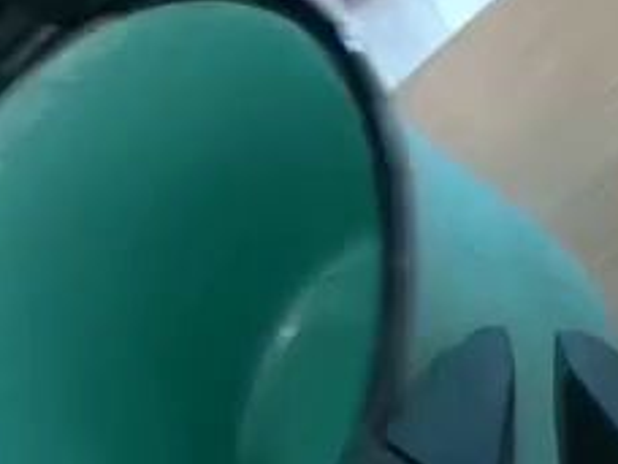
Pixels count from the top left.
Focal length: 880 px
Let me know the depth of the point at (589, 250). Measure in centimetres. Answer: 17.7 cm
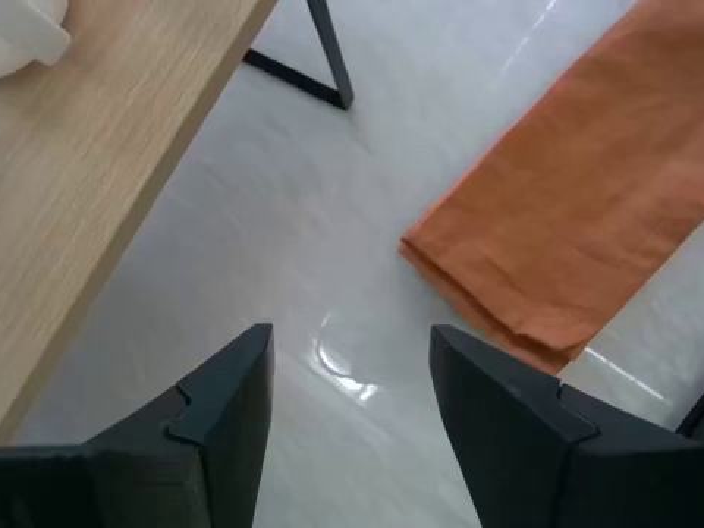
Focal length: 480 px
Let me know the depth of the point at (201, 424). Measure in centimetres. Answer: 6.0 cm
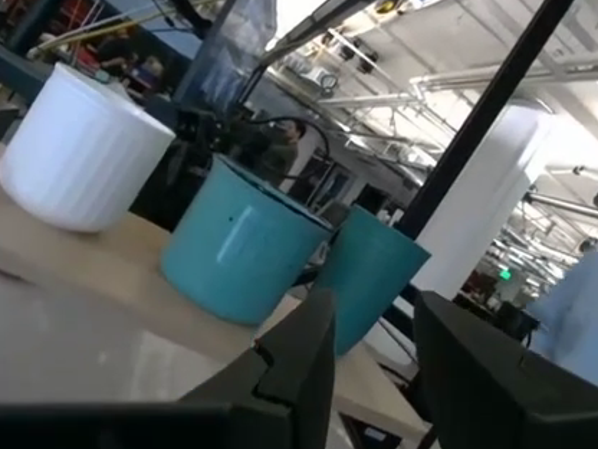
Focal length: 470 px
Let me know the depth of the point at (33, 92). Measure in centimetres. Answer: 106.8 cm
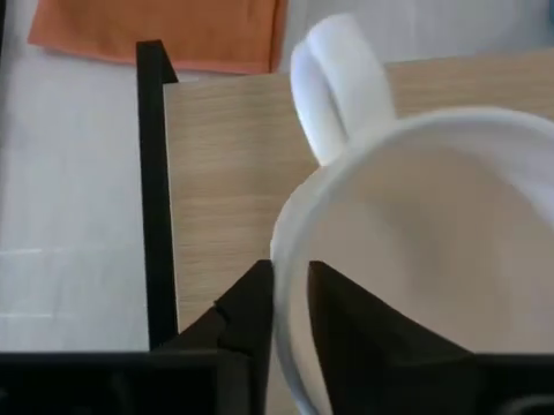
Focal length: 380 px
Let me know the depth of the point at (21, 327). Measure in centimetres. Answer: 30.0 cm
